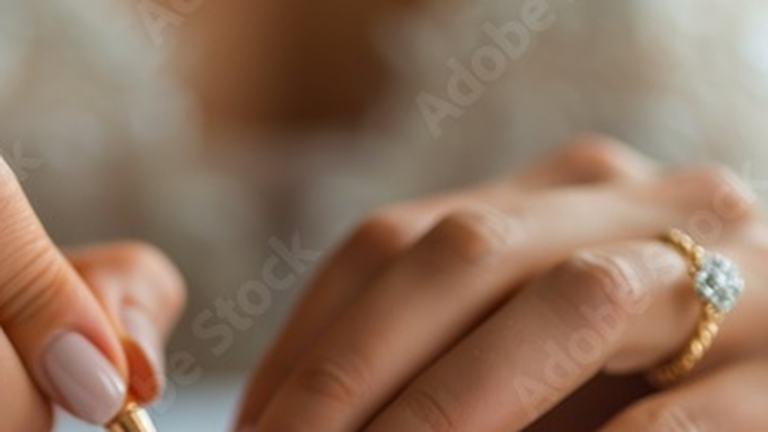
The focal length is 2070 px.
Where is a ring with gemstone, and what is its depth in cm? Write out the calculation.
Position in the image: (712, 297)
Edges: (679, 380), (712, 253)
Size in the image = sqrt((712 - 679)^2 + (380 - 253)^2) = 131 px
Actual size ≈ 1.8 cm
Depth = focal length * actual size / size in the image = 2070 * 1.8 / 131 = 28.4 cm
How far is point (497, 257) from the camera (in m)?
0.28
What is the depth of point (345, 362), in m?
0.27
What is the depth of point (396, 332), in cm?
27.2
